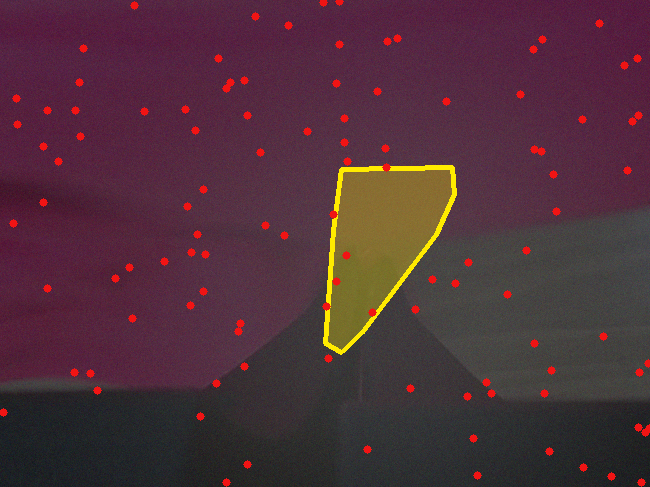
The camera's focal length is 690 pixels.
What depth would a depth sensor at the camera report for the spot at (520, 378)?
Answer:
around 7.4 inches
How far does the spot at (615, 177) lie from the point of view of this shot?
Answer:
around 6.5 inches
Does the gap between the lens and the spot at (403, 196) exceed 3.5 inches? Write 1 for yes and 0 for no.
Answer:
1
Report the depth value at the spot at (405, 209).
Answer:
around 7.0 inches
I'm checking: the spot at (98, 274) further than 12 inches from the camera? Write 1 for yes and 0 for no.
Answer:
0
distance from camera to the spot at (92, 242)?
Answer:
around 7.7 inches
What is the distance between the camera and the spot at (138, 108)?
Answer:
around 7.0 inches
